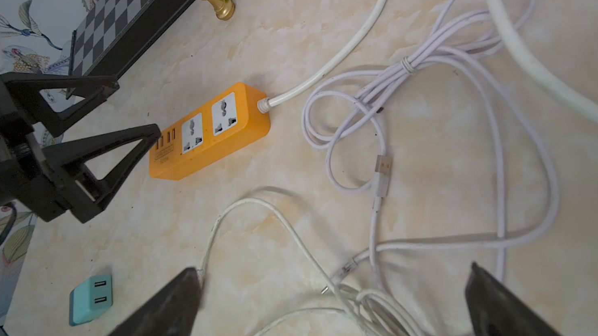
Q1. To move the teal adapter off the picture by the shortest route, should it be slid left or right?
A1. left

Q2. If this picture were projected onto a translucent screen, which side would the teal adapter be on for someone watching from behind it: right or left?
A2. right

